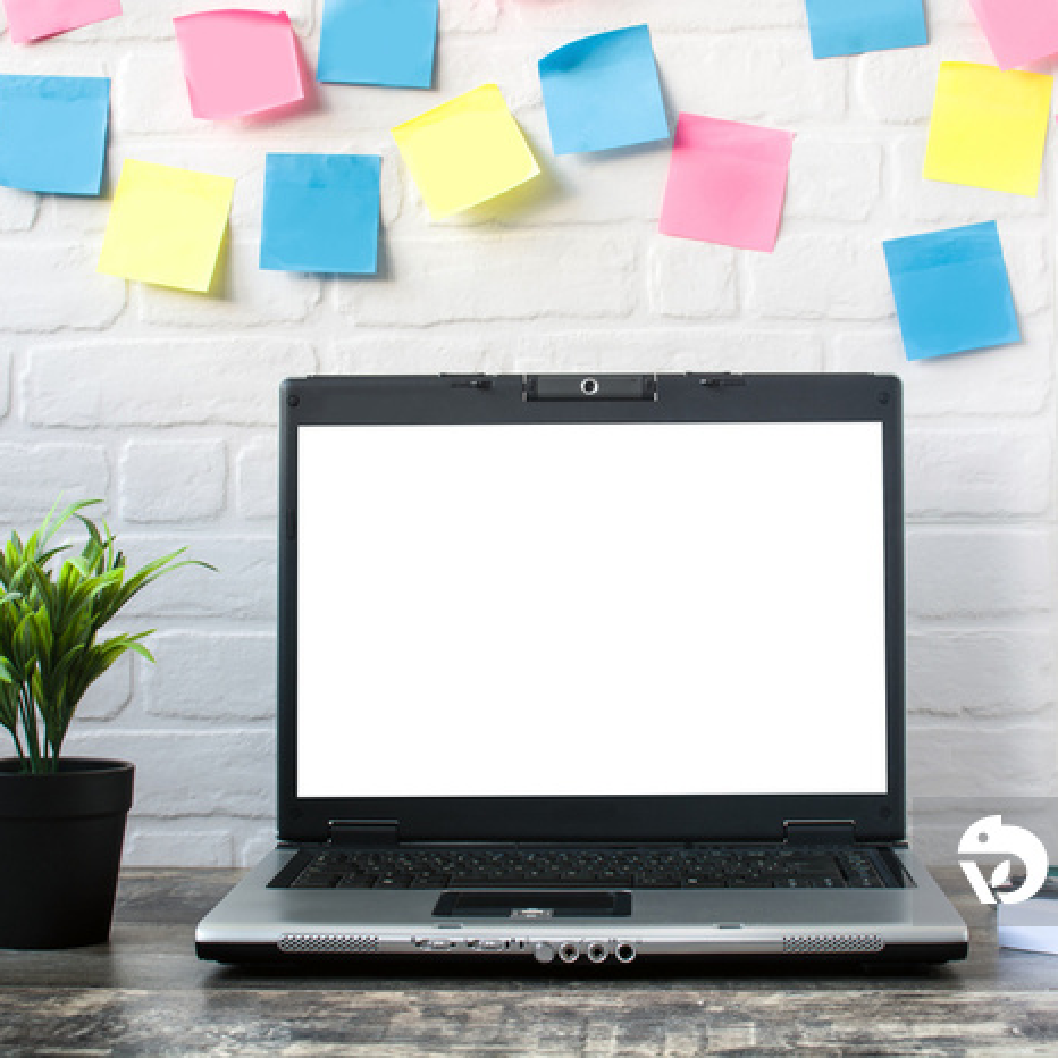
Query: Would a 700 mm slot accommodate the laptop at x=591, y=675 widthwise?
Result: Yes
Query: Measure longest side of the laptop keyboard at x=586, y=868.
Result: 323 mm
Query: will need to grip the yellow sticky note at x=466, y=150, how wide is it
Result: 78 mm
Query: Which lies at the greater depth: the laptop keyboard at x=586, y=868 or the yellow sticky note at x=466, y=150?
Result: The yellow sticky note
